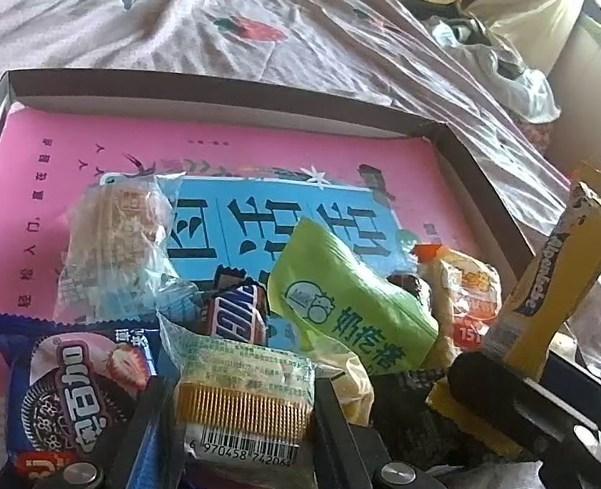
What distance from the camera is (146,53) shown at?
31.2 cm

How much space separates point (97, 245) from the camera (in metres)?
0.146

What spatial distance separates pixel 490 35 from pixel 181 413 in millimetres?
1647

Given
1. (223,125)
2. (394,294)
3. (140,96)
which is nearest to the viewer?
(394,294)

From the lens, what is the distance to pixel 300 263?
0.162 m

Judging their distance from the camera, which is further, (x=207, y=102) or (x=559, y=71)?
(x=559, y=71)

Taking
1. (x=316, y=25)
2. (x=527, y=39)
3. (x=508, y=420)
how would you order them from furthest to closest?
(x=527, y=39) > (x=316, y=25) > (x=508, y=420)

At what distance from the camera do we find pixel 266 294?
0.557 ft

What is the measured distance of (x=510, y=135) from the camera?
17.56 inches

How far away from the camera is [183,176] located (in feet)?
0.733

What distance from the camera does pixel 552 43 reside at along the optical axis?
1.399 metres

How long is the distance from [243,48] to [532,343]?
34.1cm

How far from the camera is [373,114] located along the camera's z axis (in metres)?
0.297

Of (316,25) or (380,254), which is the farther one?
(316,25)

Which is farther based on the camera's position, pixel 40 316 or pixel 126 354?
pixel 40 316

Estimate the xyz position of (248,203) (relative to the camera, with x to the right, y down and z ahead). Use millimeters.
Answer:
(-27, -21, 226)

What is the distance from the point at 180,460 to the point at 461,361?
0.292 ft

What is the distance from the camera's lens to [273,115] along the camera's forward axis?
0.899 ft

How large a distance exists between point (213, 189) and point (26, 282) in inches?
4.17

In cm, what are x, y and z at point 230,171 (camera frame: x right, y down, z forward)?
(-3.8, -4.0, 23.7)

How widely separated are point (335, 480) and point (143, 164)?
189 mm

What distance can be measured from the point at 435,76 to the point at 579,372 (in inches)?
16.80

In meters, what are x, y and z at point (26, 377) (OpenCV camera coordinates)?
(-0.083, 0.040, 0.112)
